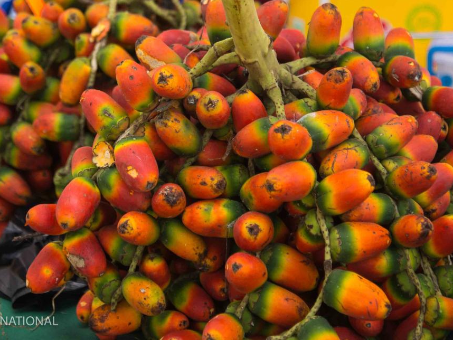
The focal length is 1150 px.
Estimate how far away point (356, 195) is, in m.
0.913
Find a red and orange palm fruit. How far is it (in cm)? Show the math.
Position in the image: (355, 295)
Endpoints: (324, 282), (389, 311)
Size in the image = √((389 - 324)² + (311 - 282)²) = 71 px
Real size ≈ 5.6 cm
Distance = focal length · real size / size in the image = 1150 · 5.6 / 71 = 90.7 cm
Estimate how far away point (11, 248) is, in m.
1.096
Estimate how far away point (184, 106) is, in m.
0.957
